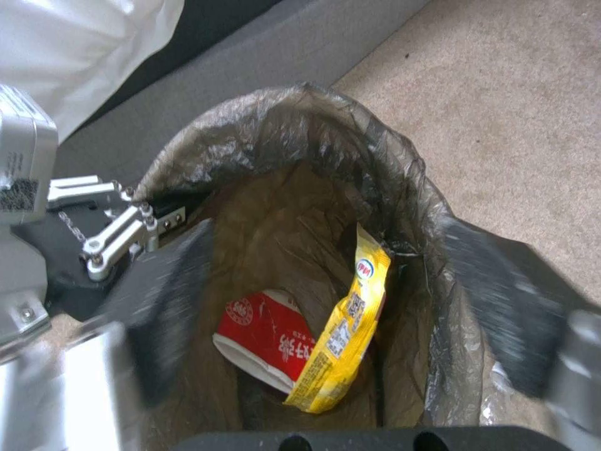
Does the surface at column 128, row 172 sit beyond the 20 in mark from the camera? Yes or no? yes
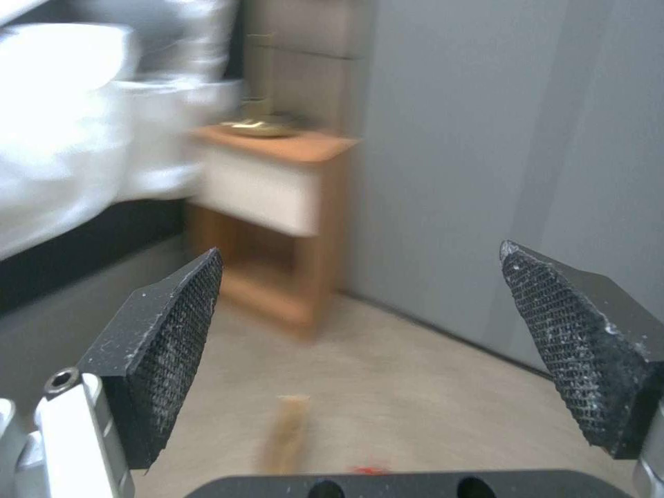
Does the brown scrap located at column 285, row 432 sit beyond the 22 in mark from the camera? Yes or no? yes
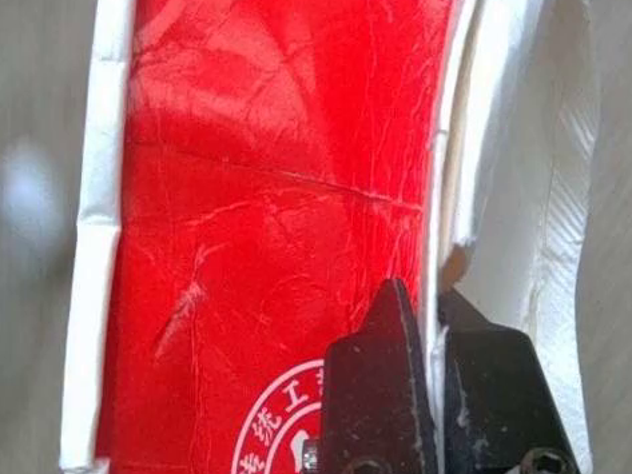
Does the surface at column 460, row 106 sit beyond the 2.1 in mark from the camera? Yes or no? yes
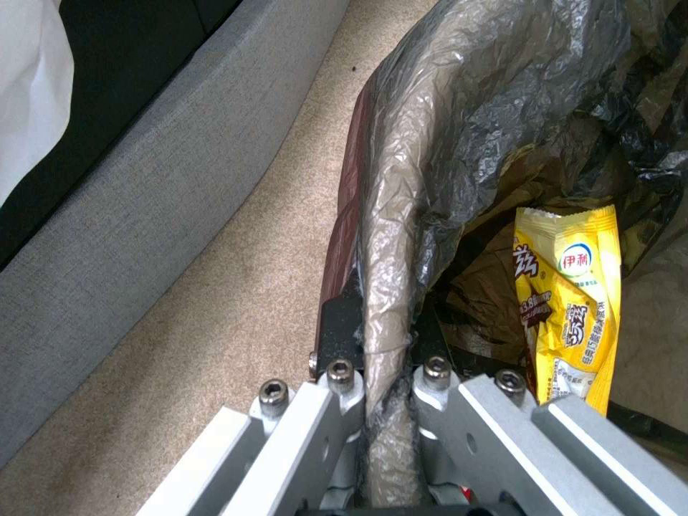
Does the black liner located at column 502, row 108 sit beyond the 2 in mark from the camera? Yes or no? yes
